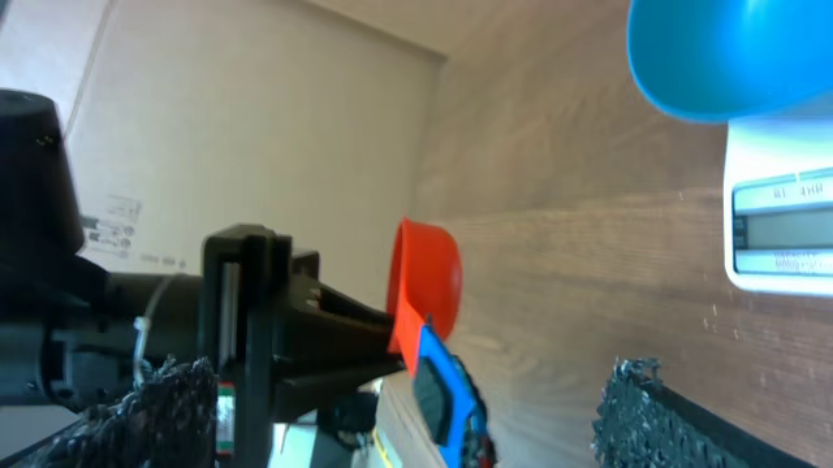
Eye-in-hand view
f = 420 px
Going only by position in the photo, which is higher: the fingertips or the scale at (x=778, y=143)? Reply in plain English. The scale at (x=778, y=143) is higher in the photo.
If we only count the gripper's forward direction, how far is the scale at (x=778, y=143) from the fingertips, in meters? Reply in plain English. Ignoring sideways offset, the scale at (x=778, y=143) is ahead of the fingertips along the tool axis by 0.167 meters.
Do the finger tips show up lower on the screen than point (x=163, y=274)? Yes.
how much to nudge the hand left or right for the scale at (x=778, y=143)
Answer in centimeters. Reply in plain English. Measured sideways from the fingers, the position of the scale at (x=778, y=143) is 20.7 centimeters to the right.
